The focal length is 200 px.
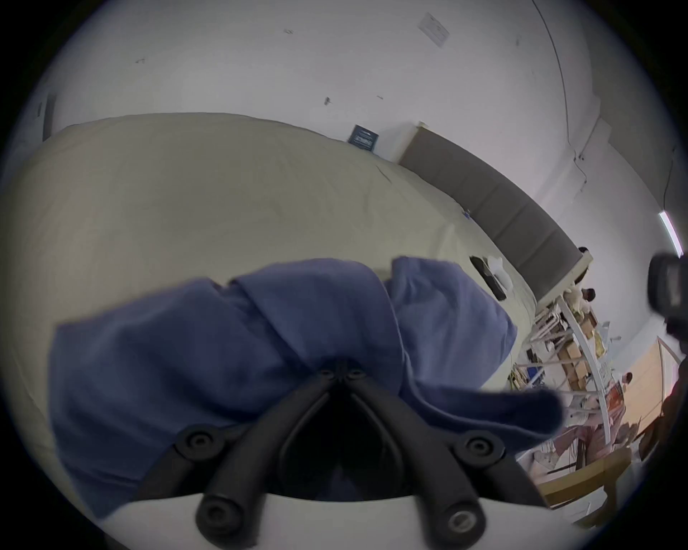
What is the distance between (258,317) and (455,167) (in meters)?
1.12

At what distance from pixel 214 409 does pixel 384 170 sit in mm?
833

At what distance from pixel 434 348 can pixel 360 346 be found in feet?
0.20

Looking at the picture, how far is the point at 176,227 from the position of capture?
0.15 m

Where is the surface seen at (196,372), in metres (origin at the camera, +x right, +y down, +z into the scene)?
(-0.076, 0.050, 0.078)

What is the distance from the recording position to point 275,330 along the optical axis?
0.10 meters

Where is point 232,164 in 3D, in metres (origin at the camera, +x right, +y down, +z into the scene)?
(-0.183, -0.182, 0.267)

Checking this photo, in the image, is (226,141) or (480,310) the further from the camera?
(226,141)

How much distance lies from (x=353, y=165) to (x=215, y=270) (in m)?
0.54

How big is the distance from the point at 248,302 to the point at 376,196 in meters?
0.41

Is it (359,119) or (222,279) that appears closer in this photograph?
(222,279)

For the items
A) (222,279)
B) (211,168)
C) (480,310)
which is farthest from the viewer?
(211,168)

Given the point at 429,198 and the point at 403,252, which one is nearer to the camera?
the point at 403,252

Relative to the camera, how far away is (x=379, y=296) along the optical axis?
0.379 feet

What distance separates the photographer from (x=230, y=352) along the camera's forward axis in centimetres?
9.0

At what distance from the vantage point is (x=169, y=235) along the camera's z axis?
0.456ft

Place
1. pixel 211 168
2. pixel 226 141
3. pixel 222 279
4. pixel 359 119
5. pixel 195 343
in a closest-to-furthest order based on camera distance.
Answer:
1. pixel 195 343
2. pixel 222 279
3. pixel 211 168
4. pixel 226 141
5. pixel 359 119

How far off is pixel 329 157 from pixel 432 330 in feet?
1.81

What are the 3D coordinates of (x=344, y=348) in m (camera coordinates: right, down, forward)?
(0.000, 0.041, 0.109)

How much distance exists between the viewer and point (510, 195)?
0.64m

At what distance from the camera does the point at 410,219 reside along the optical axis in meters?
0.44

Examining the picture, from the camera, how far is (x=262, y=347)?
98mm

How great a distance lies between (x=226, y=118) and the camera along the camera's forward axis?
499 millimetres
